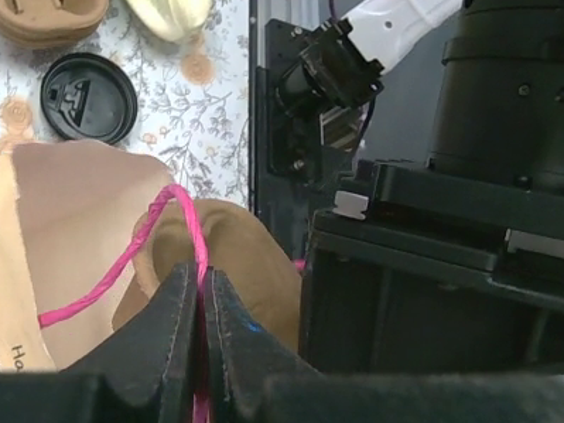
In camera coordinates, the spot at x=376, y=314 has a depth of 16.9 cm.
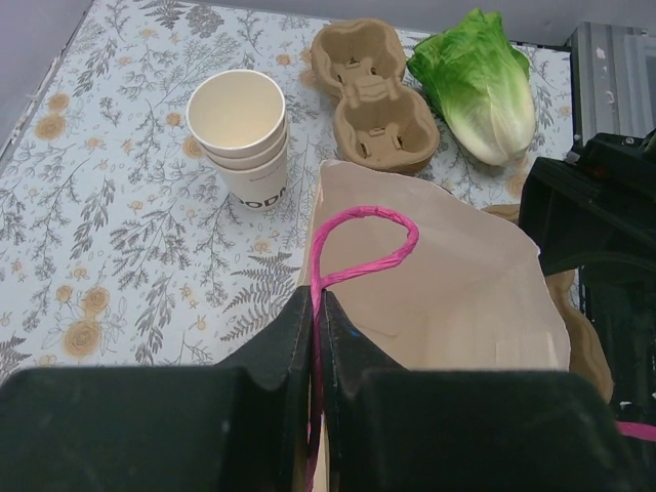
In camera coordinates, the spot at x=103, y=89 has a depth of 54.5 cm.
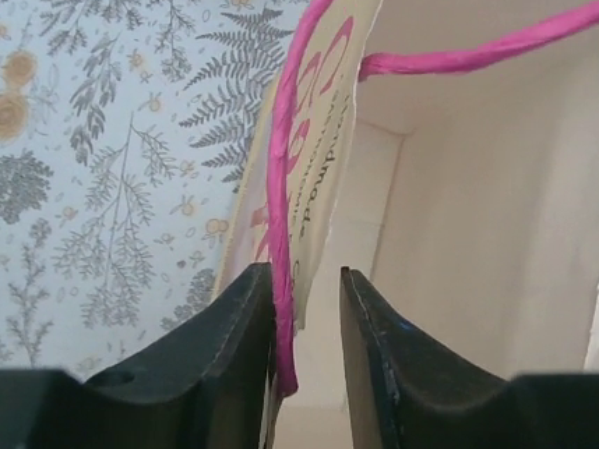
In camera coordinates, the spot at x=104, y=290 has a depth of 41.9 cm.
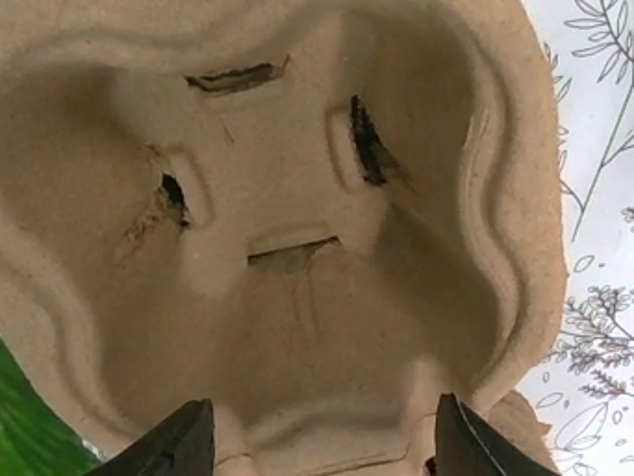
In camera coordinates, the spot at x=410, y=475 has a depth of 16.1 cm.
